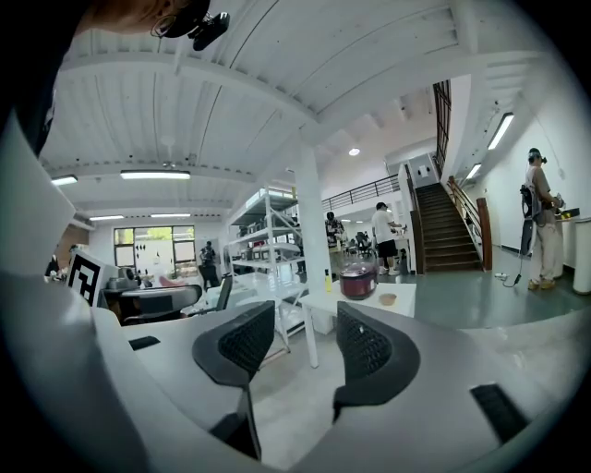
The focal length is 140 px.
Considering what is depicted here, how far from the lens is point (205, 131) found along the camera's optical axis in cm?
144.2

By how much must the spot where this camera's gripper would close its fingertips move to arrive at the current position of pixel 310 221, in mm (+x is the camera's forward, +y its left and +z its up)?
(1596, -111, 223)

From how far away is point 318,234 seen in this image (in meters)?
1.741

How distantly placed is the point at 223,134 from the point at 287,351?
2.955m

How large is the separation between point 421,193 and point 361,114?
5.153 meters

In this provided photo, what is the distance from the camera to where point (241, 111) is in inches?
51.21

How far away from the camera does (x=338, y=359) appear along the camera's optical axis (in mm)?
1115

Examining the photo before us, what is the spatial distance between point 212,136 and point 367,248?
6021mm

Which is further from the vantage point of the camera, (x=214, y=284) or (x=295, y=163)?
(x=214, y=284)

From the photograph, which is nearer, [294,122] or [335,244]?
[294,122]

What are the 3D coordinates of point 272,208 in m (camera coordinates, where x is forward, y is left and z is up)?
(2.271, 0.490, 0.446)

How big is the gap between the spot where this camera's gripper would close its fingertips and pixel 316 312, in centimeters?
186.8

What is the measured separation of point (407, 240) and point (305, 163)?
2.600 meters

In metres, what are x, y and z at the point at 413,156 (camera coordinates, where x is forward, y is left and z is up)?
(5.534, -5.753, 4.079)

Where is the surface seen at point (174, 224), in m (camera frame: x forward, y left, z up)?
(4.445, 5.164, 0.408)

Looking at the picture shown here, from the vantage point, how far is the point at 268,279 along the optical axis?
2502 mm

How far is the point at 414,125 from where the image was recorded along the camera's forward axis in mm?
4455

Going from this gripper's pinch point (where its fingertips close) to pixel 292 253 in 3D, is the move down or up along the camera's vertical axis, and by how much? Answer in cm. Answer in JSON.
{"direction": "down", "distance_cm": 19.1}

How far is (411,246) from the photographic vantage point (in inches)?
94.14

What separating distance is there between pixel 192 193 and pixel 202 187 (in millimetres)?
527

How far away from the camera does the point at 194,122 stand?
123.2 cm

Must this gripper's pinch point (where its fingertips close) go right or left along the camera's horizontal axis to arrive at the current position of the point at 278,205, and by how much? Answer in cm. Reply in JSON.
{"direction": "left", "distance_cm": 37.4}

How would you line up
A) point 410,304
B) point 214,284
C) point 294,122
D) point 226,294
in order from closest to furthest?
point 410,304 < point 226,294 < point 294,122 < point 214,284

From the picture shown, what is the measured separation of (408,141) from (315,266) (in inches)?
301.09

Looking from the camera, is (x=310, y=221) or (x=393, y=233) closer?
(x=310, y=221)

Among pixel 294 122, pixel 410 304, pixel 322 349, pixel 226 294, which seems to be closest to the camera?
pixel 410 304

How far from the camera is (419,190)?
4558mm
